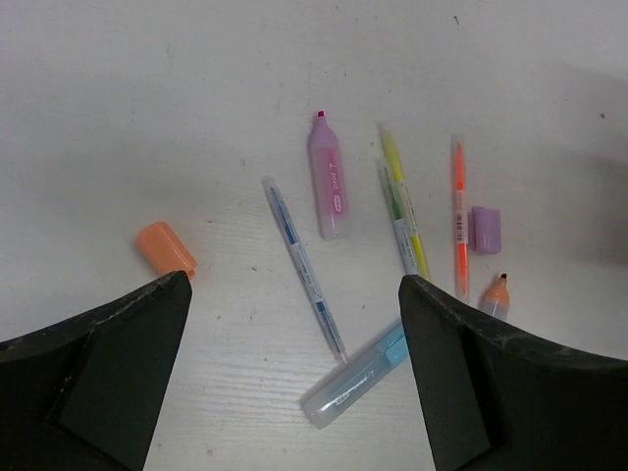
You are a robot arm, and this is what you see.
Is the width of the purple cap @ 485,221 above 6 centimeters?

No.

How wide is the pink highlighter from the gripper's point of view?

2.3 centimeters.

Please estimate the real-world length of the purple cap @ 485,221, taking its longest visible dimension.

4.0 centimeters.

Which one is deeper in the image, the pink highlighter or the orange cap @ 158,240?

The pink highlighter.

